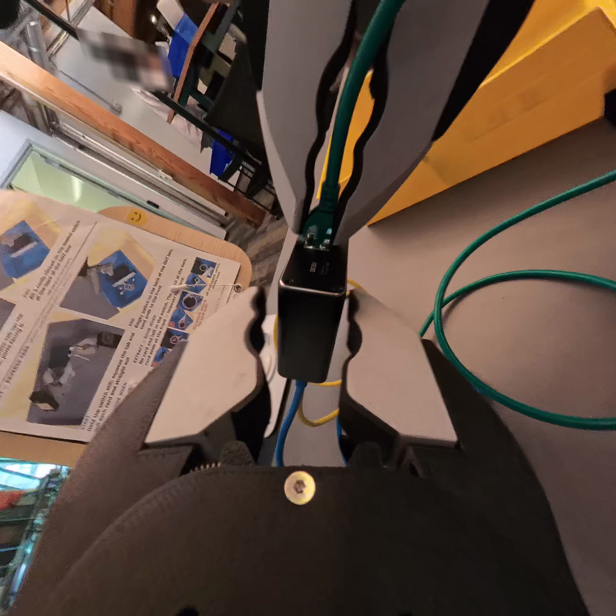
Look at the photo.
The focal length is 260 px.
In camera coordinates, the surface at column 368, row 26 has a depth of 8.2 centimetres.
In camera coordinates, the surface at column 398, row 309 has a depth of 32.4 centimetres.
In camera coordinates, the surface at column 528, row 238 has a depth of 24.3 centimetres.
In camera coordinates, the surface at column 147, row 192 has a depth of 361.2 centimetres.
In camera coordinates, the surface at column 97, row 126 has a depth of 225.3 centimetres.
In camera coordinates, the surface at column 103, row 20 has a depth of 404.2 centimetres.
